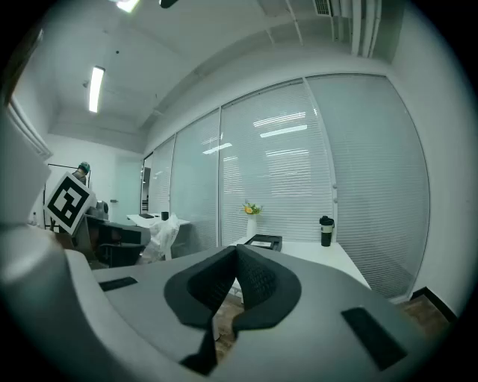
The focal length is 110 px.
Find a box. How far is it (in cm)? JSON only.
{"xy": [264, 242], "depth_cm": 65.2}
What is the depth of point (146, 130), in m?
2.916
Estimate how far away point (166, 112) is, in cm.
236.7
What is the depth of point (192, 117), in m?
1.666
